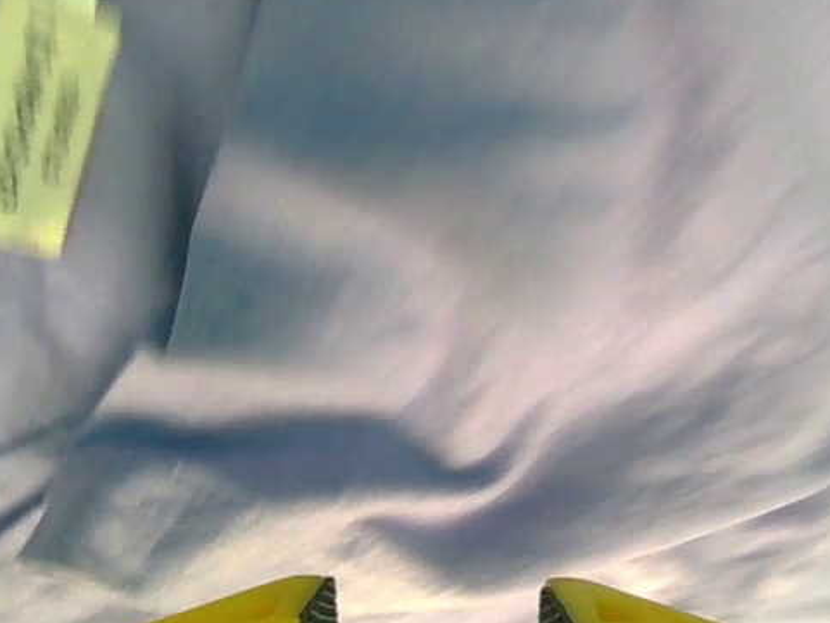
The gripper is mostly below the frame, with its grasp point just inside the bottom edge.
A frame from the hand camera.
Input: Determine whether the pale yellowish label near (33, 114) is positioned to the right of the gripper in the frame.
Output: no
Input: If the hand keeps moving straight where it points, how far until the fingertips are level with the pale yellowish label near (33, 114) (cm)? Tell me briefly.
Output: 4.5 cm along the approach axis.
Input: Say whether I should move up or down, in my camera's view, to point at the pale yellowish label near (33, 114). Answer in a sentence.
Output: Camera frame says up.
